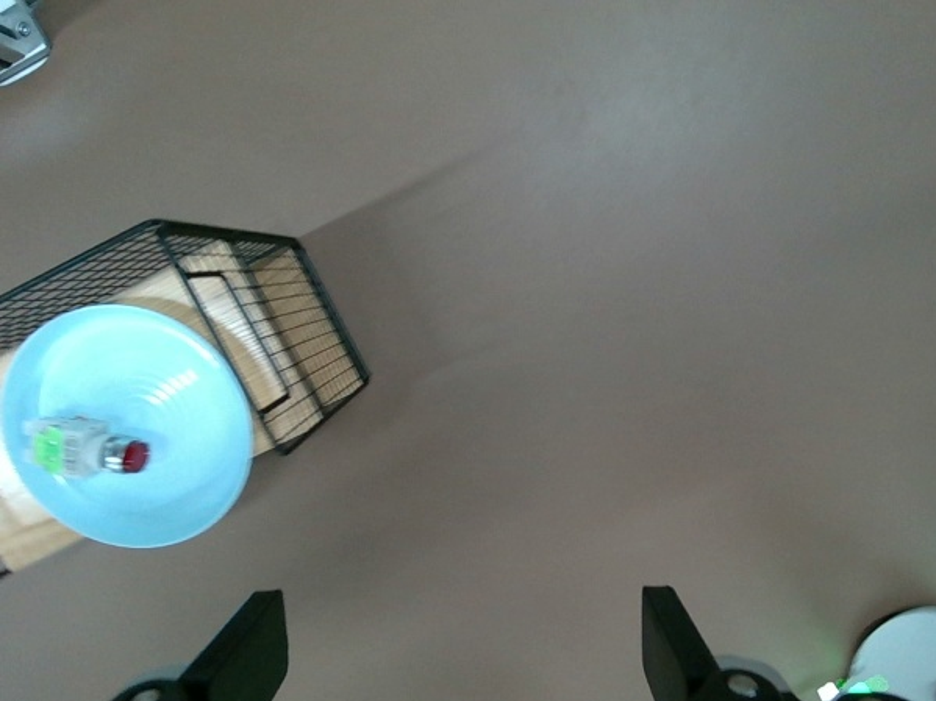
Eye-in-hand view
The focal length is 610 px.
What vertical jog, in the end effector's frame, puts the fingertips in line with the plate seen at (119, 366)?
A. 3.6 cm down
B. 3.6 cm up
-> B
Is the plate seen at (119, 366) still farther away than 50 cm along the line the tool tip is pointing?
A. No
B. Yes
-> A
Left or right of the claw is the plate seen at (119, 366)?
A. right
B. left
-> B
